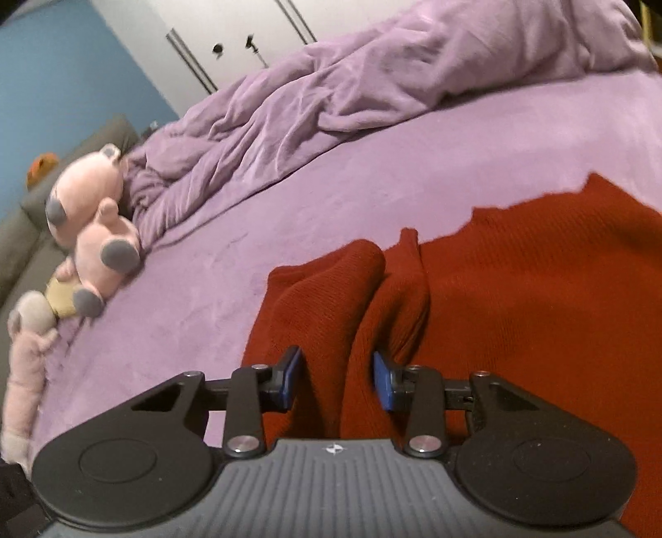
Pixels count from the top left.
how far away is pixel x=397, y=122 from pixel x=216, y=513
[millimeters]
515 mm
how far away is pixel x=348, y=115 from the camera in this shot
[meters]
0.479 m
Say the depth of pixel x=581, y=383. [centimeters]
11.5 cm
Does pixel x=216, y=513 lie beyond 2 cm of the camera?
yes
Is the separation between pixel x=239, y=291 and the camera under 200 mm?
no
